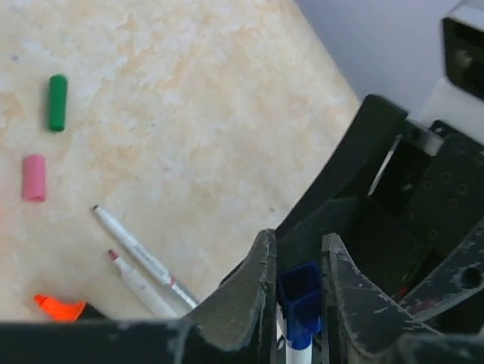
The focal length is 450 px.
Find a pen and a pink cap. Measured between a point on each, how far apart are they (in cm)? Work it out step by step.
Pen: at (111, 224), depth: about 32.0 cm
Pink cap: at (33, 167), depth: about 29.1 cm
Offset in the image plane: about 5.6 cm
Depth offset = 32.0 - 29.1 = 2.9 cm
Total distance = sqrt(offset in the image plane^2 + depth offset^2) = sqrt(5.6^2 + 2.9^2) = 6.3 cm
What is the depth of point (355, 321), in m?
0.079
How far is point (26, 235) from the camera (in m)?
0.282
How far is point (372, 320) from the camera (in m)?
0.079
